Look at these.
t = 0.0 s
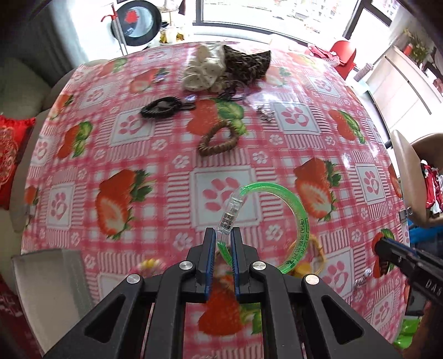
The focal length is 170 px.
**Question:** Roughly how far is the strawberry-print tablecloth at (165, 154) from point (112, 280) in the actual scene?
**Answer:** 172 mm

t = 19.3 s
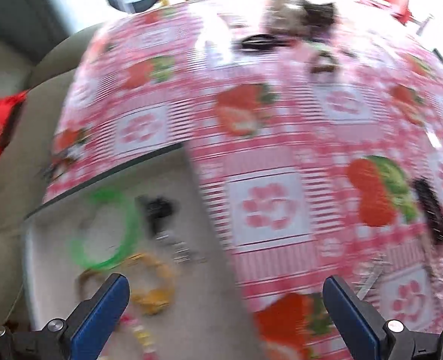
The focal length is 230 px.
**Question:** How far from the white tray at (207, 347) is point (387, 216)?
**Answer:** 212 mm

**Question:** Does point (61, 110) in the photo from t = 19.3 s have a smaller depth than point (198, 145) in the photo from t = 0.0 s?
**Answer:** no

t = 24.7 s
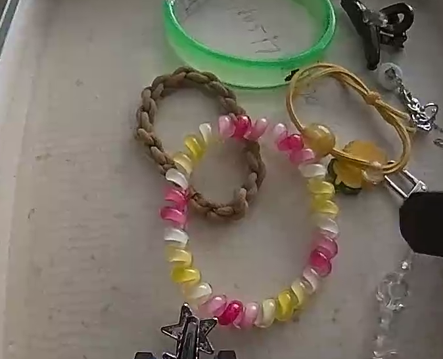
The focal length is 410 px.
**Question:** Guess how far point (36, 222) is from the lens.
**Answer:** 143 mm

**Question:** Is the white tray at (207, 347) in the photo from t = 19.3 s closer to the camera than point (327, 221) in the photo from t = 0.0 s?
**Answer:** yes

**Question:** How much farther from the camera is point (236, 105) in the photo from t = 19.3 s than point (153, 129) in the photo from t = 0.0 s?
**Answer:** 51 mm

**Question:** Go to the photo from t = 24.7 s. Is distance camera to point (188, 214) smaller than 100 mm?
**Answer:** no

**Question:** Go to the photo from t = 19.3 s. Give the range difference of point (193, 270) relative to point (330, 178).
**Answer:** -30 mm

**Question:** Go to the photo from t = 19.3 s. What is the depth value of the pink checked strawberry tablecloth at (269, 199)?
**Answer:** 214 mm

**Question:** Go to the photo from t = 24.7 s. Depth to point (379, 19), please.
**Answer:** 170 mm

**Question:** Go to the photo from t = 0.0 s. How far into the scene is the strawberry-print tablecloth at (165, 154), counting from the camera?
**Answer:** 207 mm

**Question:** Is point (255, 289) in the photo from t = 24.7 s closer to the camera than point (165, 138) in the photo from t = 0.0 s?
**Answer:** yes

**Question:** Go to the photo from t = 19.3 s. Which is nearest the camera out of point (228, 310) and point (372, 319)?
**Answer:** point (372, 319)

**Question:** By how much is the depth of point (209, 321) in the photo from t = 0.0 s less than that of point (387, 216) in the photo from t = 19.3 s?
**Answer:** 50 mm

